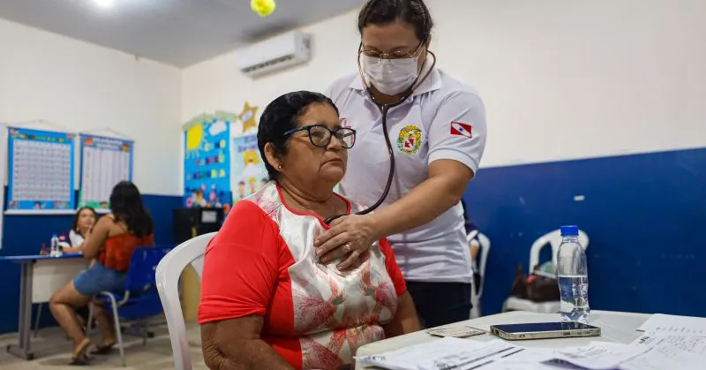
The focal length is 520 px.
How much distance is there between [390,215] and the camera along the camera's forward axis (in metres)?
1.13

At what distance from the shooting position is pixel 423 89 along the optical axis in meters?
1.38

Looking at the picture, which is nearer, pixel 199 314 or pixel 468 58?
pixel 199 314

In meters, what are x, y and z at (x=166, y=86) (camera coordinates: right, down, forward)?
(-2.05, -1.08, 5.68)

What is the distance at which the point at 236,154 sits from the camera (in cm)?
519

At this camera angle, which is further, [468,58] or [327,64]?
[327,64]

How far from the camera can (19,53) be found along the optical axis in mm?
4520

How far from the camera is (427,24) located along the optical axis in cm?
136

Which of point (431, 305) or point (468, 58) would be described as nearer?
point (431, 305)

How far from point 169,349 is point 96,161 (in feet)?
7.23

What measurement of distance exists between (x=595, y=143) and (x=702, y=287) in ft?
3.16

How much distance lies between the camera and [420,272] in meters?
1.35

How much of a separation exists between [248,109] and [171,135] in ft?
3.72

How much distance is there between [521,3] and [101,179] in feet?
13.4

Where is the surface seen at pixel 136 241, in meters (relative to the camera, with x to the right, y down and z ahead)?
(-1.55, 0.40, 3.70)

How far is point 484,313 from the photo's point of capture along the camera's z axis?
350 cm

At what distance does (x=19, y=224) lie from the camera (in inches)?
174

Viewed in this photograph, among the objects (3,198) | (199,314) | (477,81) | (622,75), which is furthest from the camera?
(3,198)

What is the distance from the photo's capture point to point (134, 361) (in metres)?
3.38

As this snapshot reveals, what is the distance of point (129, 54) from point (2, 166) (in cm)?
168

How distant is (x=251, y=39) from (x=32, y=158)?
7.29 feet

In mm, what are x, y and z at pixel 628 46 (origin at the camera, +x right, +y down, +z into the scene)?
(1613, -810, 3025)

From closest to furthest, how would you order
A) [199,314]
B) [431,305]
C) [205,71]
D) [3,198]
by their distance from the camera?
[199,314] → [431,305] → [3,198] → [205,71]
